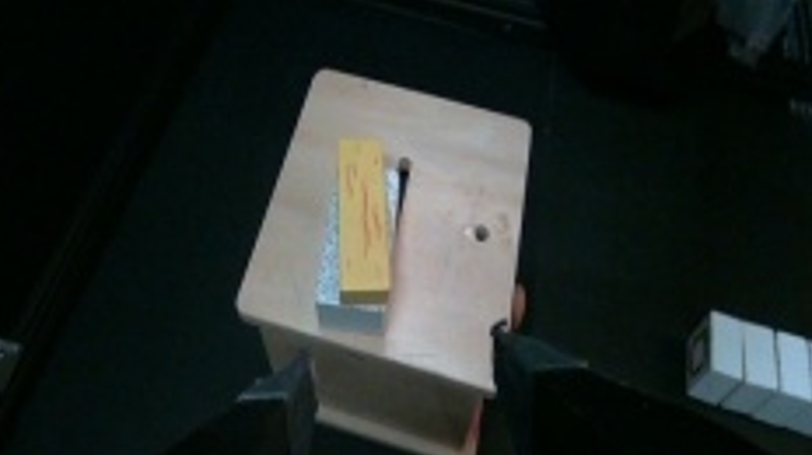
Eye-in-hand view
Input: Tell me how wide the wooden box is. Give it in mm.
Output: 146
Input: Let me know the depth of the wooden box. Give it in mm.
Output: 314
